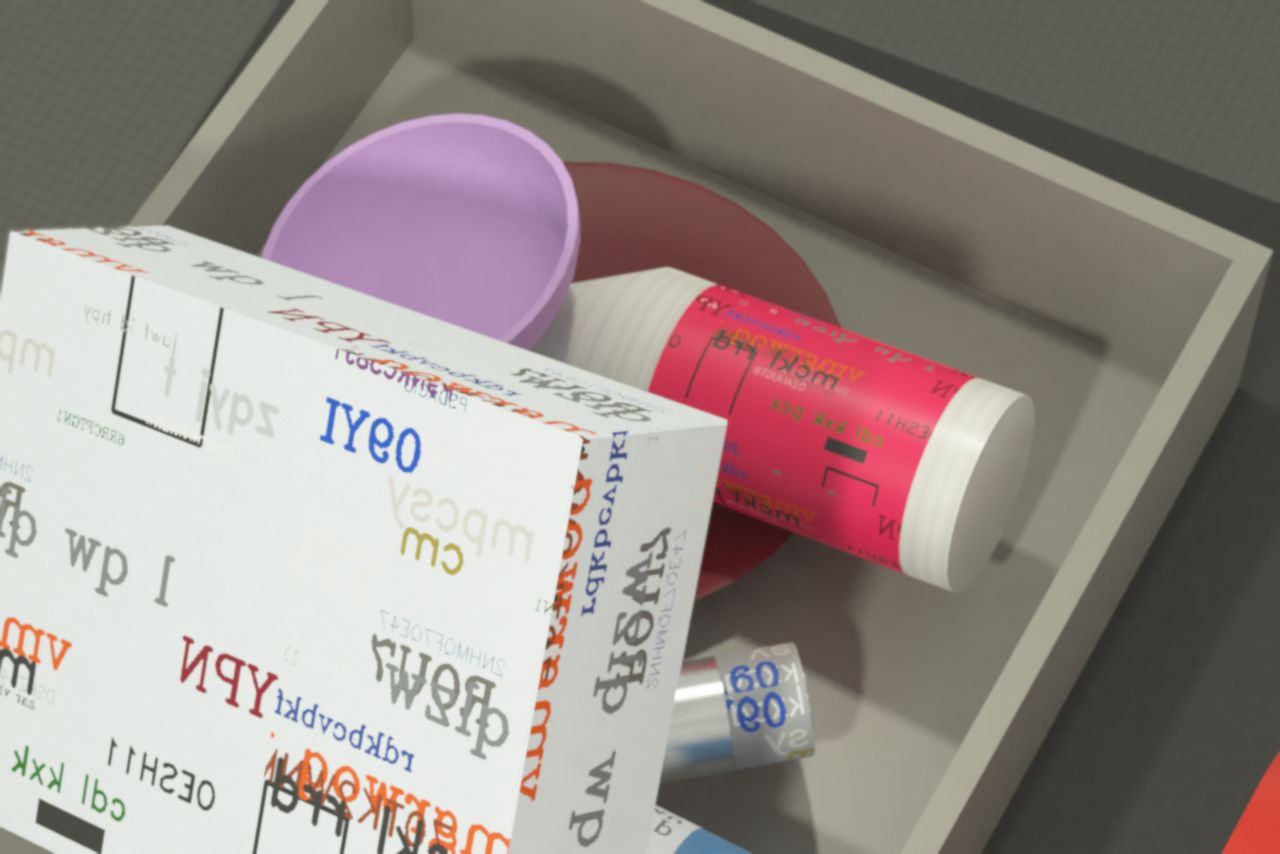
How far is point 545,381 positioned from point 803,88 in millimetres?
251

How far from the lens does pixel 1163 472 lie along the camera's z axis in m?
1.148

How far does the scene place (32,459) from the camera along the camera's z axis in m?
1.041

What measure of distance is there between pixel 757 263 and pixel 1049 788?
0.628ft

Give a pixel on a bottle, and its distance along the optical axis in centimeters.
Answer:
(815, 419), 112.0 centimeters

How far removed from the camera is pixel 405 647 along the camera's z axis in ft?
3.162

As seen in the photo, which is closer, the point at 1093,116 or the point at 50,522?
the point at 50,522

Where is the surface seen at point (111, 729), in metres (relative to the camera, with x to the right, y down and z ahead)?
(-0.138, 0.079, 1.029)

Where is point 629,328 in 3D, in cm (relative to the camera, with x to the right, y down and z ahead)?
(-0.3, -2.9, 114.2)

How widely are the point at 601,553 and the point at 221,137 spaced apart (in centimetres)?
28.6

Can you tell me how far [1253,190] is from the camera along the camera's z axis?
2353 millimetres

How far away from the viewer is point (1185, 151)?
7.768 feet

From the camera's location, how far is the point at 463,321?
116.3 centimetres

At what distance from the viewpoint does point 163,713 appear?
1.017 meters

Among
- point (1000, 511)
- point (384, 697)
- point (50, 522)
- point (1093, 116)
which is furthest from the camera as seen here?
point (1093, 116)

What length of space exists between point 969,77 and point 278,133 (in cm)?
122.7

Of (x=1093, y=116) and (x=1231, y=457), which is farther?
(x=1093, y=116)

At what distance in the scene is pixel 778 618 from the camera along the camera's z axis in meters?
1.176
